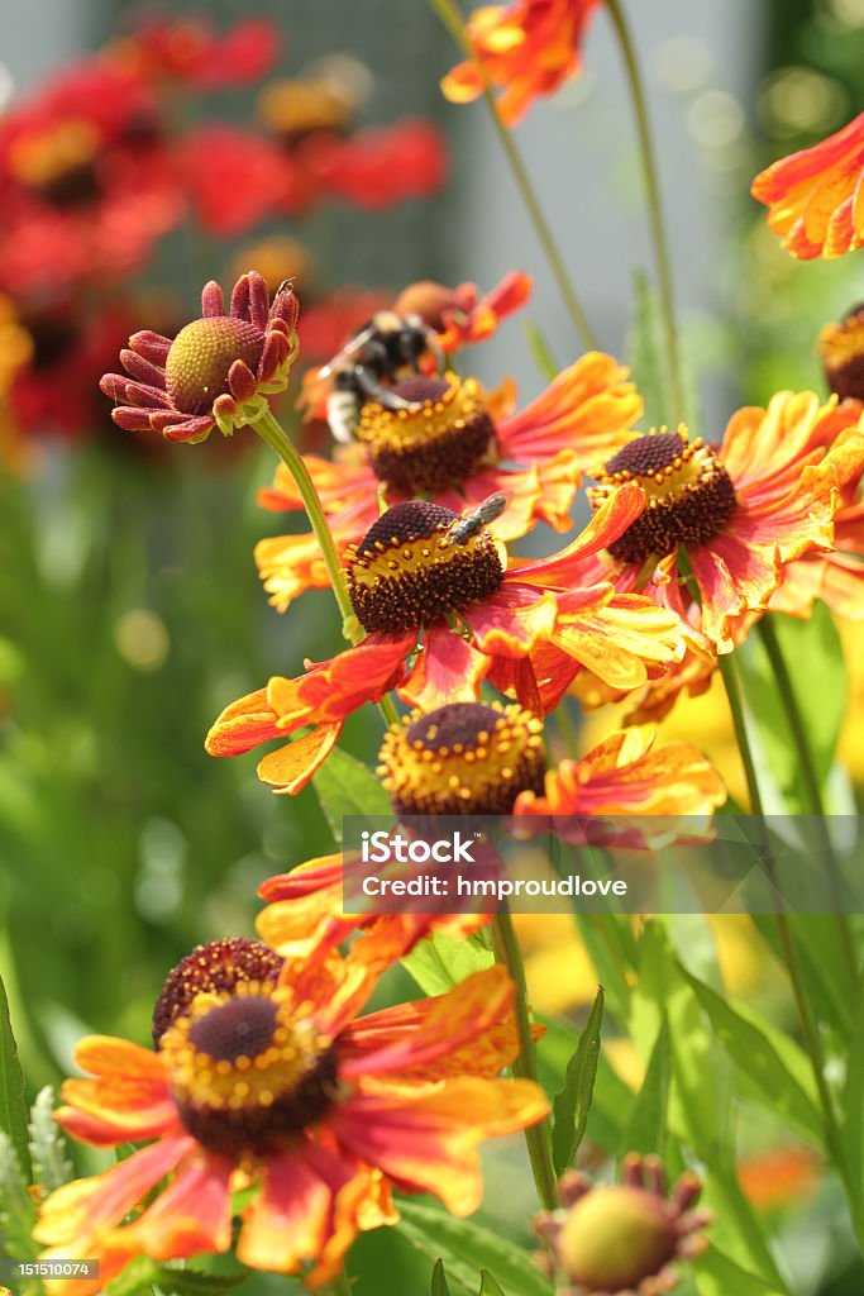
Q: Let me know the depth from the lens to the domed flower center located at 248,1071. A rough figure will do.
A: Roughly 25 cm.
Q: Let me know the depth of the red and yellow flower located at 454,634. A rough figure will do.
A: Roughly 30 cm.
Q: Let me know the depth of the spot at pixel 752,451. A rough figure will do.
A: Roughly 34 cm.
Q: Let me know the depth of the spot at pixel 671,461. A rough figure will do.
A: Roughly 32 cm.
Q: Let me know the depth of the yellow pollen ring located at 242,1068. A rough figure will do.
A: Roughly 25 cm.
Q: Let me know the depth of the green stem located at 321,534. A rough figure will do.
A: Roughly 28 cm.
